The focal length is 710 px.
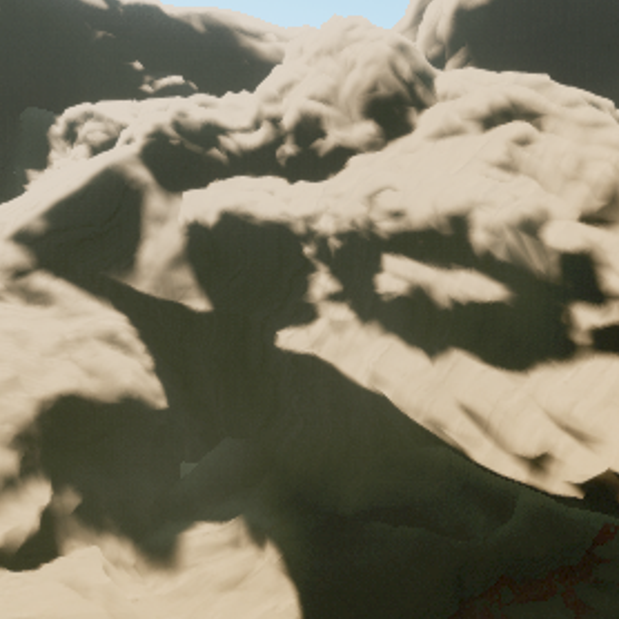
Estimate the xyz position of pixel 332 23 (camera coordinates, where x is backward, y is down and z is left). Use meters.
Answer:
(-45.49, -16.33, -1.55)

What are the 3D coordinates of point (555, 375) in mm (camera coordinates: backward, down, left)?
(-25188, 2446, -8906)

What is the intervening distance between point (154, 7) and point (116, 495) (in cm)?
5324

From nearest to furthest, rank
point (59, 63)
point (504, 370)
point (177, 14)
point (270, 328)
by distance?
point (504, 370)
point (270, 328)
point (59, 63)
point (177, 14)

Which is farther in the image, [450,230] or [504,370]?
[450,230]

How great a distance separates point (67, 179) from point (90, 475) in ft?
57.6

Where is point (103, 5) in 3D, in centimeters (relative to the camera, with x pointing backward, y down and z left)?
(-6596, -2453, 1691)

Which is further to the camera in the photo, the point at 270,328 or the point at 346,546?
the point at 270,328

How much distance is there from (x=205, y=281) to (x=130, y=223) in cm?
558

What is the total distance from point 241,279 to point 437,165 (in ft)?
34.7

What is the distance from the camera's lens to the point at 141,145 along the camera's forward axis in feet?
133

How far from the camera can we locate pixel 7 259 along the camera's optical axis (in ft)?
113

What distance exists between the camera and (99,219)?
37.8 metres

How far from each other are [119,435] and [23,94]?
36853 millimetres

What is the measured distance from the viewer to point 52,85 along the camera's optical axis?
58622mm

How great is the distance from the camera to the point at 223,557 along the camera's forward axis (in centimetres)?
2762

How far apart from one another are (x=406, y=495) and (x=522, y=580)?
14914mm

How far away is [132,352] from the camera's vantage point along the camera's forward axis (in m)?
32.5

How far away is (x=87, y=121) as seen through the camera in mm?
50691

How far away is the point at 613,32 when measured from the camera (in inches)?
2814

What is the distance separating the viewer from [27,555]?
2382 cm

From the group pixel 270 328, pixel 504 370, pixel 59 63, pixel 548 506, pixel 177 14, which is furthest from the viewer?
pixel 177 14

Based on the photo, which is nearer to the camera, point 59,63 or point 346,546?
point 346,546
